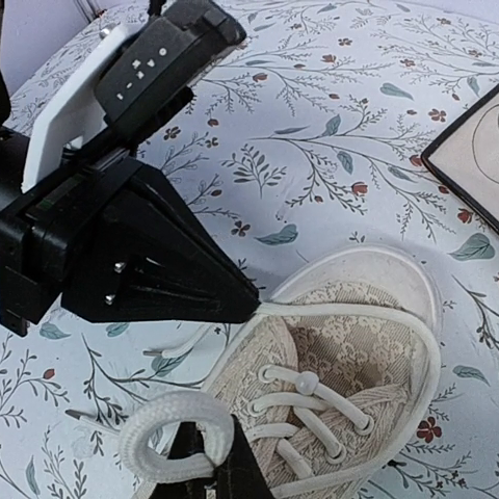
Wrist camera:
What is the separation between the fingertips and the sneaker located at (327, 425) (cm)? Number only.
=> 5.4
